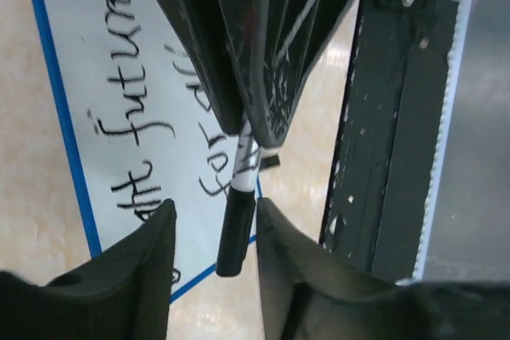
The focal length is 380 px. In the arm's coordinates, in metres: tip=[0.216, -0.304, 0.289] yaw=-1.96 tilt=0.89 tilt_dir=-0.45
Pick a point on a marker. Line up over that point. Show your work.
Marker: at (240, 201)
Spot straight below the gripper: (200, 185)
Offset right in the picture: about 0.010 m
Offset up in the picture: about 0.002 m
Picture right, in the arm's axes = (cos(yaw), sin(yaw)) = (cos(-1.96), sin(-1.96)) = (-0.379, -0.925)
Picture up, in the arm's axes = (-sin(yaw), cos(yaw)) = (0.925, -0.379)
Move = offset right * picture right + offset up * picture up = 0.010 * (-0.379, -0.925) + 0.002 * (0.925, -0.379) = (-0.002, -0.010) m
New position = tip + move = (0.216, -0.304) + (-0.002, -0.010) = (0.214, -0.314) m
Length of the move = sqrt((-0.002)^2 + (-0.010)^2) = 0.010 m
Lined up to begin with (within 0.02 m)? 0.010 < 0.02, so yes
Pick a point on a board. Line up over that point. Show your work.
Board: at (149, 148)
Spot straight below the gripper: (200, 185)
Offset right in the picture: about -0.039 m
Offset up in the picture: about 0.028 m
Picture right, in the arm's axes = (cos(yaw), sin(yaw)) = (cos(-1.96), sin(-1.96)) = (-0.379, -0.925)
Picture up, in the arm's axes = (-sin(yaw), cos(yaw)) = (0.925, -0.379)
Move = offset right * picture right + offset up * picture up = -0.039 * (-0.379, -0.925) + 0.028 * (0.925, -0.379) = (0.041, 0.025) m
New position = tip + move = (0.216, -0.304) + (0.041, 0.025) = (0.257, -0.279) m
Length of the move = sqrt(0.041^2 + 0.025^2) = 0.048 m
Lined up to begin with (within 0.02 m)? 0.048 >= 0.02, so no
